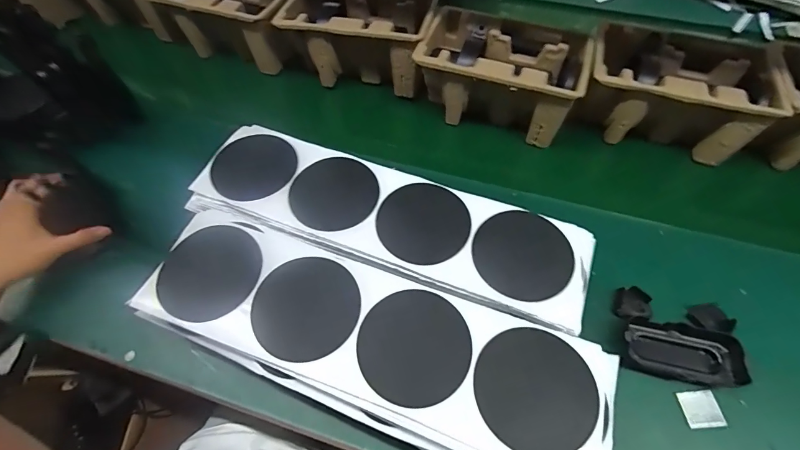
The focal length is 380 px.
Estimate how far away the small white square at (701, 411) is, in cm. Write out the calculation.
Opposite edges: (676, 393), (727, 426)
Actual size ≈ 5.9 cm
Size in the image = sqrt((727 - 676)^2 + (426 - 393)^2) = 61 px
Depth = focal length * actual size / size in the image = 380 * 5.9 / 61 = 36.8 cm
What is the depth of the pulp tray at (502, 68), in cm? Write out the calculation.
Opposite edges: (411, 55), (586, 93)
Actual size ≈ 26.4 cm
Size in the image = sqrt((586 - 411)^2 + (93 - 55)^2) = 179 px
Depth = focal length * actual size / size in the image = 380 * 26.4 / 179 = 56.0 cm
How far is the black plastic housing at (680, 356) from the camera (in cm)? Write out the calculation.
Opposite edges: (625, 340), (746, 365)
Actual size ≈ 12.6 cm
Size in the image = sqrt((746 - 625)^2 + (365 - 340)^2) = 124 px
Depth = focal length * actual size / size in the image = 380 * 12.6 / 124 = 38.6 cm
